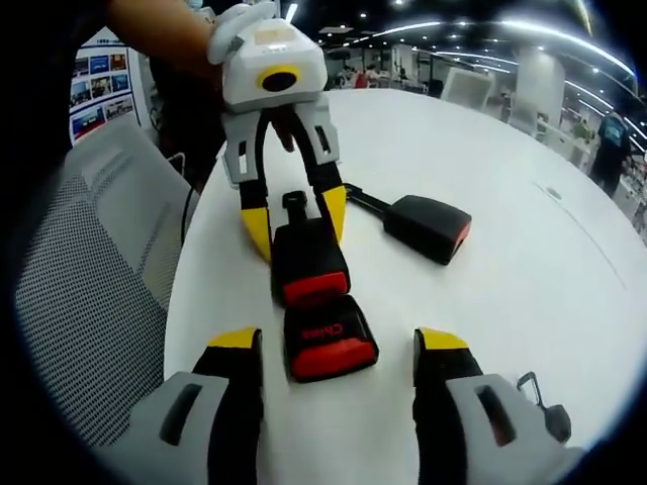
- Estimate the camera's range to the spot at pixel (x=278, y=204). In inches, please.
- The camera is 10.3 in from the spot at pixel (x=278, y=204).
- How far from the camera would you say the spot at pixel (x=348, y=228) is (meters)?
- The camera is 0.218 m from the spot at pixel (x=348, y=228).
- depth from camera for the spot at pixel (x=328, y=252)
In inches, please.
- It's roughly 6.2 in from the lens.
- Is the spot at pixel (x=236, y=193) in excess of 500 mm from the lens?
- no
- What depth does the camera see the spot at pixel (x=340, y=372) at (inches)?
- Approximately 4.2 in.
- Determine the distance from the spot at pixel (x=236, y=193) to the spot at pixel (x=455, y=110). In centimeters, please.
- Roughly 109.5 cm in a straight line.
